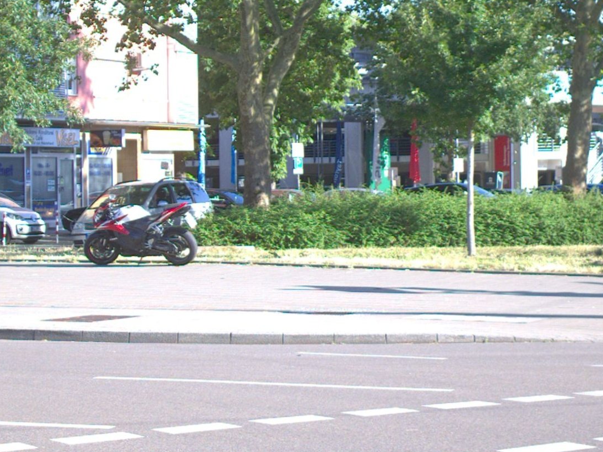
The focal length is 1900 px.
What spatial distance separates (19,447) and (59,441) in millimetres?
288

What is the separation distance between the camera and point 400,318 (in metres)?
20.5

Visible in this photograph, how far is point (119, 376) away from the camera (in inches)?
568

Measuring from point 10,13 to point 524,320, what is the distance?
56.2 feet

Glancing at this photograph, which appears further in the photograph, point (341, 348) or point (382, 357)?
point (341, 348)

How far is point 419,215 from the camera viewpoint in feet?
140

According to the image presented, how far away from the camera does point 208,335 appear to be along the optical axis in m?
18.7

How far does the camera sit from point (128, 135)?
63086 mm

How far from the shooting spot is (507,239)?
34.8 m

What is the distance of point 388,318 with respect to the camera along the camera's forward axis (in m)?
20.5

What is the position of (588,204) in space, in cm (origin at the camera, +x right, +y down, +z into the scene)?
(661, -49, 4395)

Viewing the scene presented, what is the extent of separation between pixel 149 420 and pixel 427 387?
8.57 ft

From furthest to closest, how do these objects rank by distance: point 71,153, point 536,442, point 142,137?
point 142,137 → point 71,153 → point 536,442

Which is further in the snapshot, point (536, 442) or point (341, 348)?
point (341, 348)

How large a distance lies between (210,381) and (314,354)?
9.25ft

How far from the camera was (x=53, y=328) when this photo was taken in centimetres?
1904

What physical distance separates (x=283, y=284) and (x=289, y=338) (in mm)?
6981

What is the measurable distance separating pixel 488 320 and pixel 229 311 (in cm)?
303

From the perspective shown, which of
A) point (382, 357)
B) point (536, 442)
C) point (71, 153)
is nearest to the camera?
point (536, 442)

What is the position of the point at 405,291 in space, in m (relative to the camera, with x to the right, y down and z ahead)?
(1.34, 0.84, 24.61)

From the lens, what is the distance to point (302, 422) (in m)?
11.4

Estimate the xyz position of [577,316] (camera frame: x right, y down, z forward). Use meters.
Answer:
(3.09, 1.00, 21.38)
